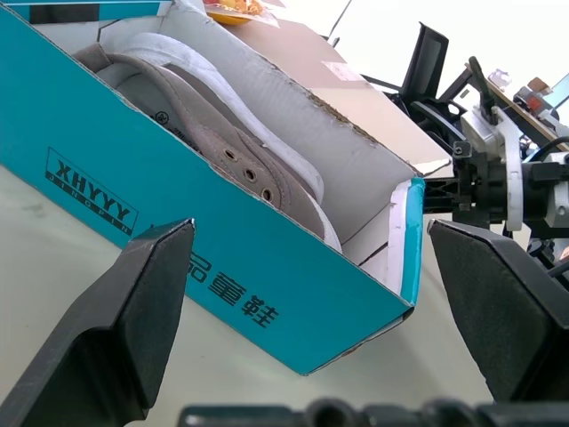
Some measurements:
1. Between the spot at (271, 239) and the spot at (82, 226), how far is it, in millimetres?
112 millimetres
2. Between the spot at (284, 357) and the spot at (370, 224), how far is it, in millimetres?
122 millimetres
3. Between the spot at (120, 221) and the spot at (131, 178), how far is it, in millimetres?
32 millimetres
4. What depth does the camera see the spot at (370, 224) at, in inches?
10.5 inches
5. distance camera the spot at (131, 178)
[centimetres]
15.7 centimetres
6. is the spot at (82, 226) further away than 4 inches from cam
Yes
